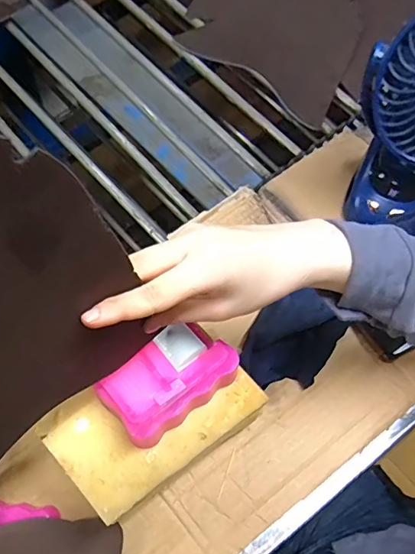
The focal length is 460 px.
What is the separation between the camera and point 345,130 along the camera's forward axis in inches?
26.62

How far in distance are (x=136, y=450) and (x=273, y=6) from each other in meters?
0.69

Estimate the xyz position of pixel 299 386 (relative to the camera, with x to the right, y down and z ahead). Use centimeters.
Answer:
(9.7, 12.1, 48.5)

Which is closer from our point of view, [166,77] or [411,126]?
[411,126]

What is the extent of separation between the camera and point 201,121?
72.3cm

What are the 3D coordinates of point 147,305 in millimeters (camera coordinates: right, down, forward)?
(-36, 19, 267)

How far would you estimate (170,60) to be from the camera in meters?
0.76

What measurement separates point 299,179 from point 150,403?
0.38 m

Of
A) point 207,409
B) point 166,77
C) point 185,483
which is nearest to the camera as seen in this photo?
point 207,409

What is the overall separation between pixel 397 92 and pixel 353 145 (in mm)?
159

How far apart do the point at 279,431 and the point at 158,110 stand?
524mm

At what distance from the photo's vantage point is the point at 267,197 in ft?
2.00

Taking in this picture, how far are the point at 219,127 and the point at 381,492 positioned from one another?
528 millimetres

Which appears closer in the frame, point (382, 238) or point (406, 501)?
point (382, 238)

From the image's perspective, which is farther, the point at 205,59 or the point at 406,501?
the point at 205,59

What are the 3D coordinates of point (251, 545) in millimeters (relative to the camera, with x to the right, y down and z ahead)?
(44, 266, 408)

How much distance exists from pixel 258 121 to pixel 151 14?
0.890 ft

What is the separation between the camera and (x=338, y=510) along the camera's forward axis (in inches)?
20.90

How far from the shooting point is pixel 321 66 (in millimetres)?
743

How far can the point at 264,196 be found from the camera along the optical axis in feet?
2.01

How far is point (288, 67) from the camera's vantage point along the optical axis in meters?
0.74

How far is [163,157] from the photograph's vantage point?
0.75m

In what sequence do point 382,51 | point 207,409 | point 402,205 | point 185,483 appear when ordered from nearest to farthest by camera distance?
point 207,409, point 185,483, point 382,51, point 402,205
